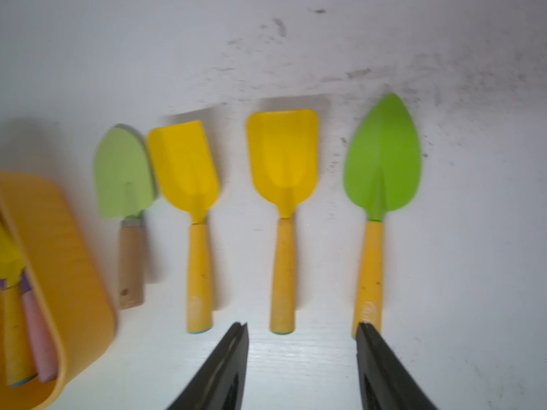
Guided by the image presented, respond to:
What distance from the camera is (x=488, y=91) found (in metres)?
0.199

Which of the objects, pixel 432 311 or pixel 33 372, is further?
pixel 33 372

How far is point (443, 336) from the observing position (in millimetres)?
214

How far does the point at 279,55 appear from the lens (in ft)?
0.798

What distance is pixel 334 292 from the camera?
0.777 ft

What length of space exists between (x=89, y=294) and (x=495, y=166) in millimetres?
437

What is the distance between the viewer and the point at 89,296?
275 mm

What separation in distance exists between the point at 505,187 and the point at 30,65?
0.546 metres

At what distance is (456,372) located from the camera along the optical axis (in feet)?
0.697

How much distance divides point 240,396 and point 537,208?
0.284m

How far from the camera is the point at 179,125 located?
247 millimetres

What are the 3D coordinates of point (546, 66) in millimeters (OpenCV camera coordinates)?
(250, -118, 188)

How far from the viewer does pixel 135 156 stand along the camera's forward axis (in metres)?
0.278

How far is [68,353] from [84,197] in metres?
0.156

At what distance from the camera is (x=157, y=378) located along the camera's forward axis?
287 millimetres

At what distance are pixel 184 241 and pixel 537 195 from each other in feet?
1.169

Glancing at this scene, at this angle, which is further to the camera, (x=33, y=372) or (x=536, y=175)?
(x=33, y=372)

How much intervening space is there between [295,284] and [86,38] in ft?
1.184

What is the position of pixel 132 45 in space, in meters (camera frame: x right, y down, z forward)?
(-0.160, -0.171, 0.281)

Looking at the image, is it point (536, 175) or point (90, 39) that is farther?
point (90, 39)

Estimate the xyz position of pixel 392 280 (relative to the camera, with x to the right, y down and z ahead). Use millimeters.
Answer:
(121, 72, 224)
